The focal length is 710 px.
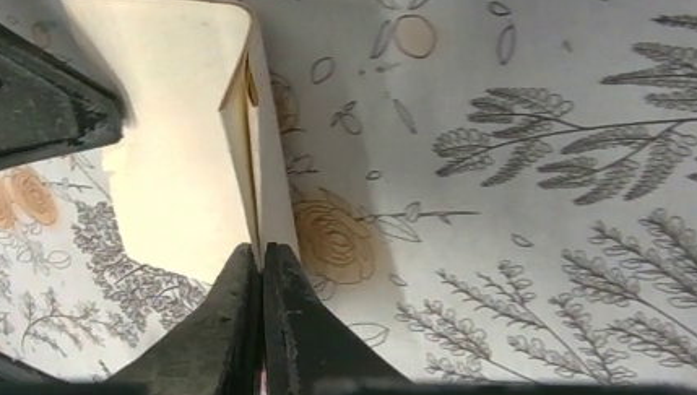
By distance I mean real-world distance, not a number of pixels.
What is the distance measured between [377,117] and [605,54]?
0.165 ft

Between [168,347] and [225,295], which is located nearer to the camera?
[168,347]

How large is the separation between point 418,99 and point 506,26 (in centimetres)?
2.6

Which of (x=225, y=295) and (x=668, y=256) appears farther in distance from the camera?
(x=668, y=256)

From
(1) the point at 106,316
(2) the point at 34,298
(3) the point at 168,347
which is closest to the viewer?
(3) the point at 168,347

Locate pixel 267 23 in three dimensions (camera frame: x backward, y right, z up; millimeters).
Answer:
(-161, -19, 40)

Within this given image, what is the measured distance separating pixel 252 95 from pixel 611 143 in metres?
0.074

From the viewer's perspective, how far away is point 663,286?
142 mm

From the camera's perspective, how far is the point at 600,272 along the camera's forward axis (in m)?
0.147

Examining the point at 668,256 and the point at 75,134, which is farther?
the point at 75,134

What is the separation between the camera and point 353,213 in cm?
17.7

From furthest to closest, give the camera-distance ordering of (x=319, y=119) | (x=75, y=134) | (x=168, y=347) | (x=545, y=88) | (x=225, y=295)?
(x=75, y=134), (x=319, y=119), (x=545, y=88), (x=225, y=295), (x=168, y=347)

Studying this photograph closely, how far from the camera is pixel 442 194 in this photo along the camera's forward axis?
15.9 centimetres

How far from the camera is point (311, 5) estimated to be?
0.497ft

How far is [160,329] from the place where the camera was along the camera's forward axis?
0.265m

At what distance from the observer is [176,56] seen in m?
0.181

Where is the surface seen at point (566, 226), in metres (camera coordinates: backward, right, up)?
(-0.146, 0.043, -0.006)

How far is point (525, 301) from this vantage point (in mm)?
162

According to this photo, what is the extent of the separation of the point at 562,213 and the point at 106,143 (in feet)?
0.416

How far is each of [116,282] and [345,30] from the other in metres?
0.161

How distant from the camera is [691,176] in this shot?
0.128 metres

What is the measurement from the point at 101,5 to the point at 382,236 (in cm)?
10.0

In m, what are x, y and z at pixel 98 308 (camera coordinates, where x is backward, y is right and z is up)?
(-0.286, -0.105, -0.046)
